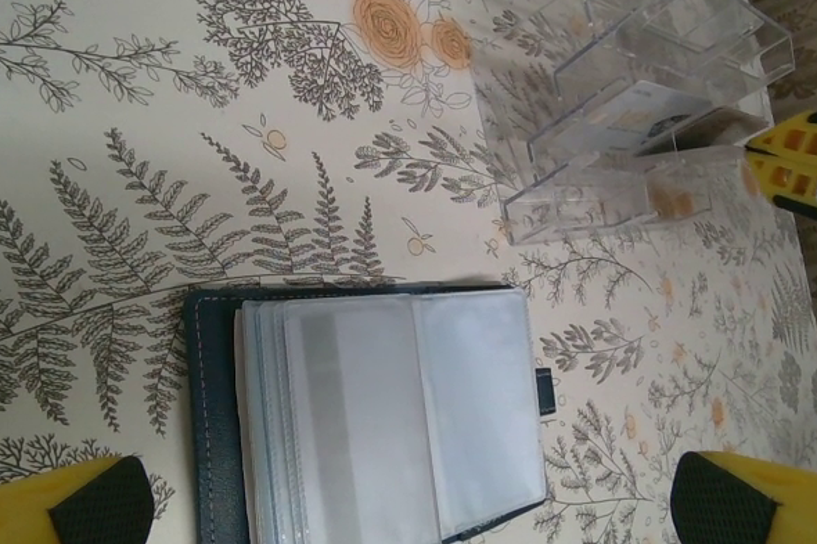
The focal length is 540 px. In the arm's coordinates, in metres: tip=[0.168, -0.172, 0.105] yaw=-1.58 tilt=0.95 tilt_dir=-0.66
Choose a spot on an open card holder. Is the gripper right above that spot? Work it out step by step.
Open card holder: at (367, 433)
Spot straight below the gripper: (214, 455)
Error right in the picture ~ 0.051 m
Error up in the picture ~ 0.005 m
Picture right, in the arm's axes = (cos(yaw), sin(yaw)) = (cos(-1.58), sin(-1.58)) = (-0.009, -1.000)
Picture up, in the arm's axes = (-sin(yaw), cos(yaw)) = (1.000, -0.009)
Move = error right * picture right + error up * picture up = 0.051 * (-0.009, -1.000) + 0.005 * (1.000, -0.009) = (0.005, -0.051) m
New position = tip + move = (0.168, -0.172) + (0.005, -0.051) = (0.173, -0.223) m
Distance to move = sqrt(0.005**2 + (-0.051)**2) = 0.051 m
Lined up (within 0.02 m)? 0.051 >= 0.02, so no
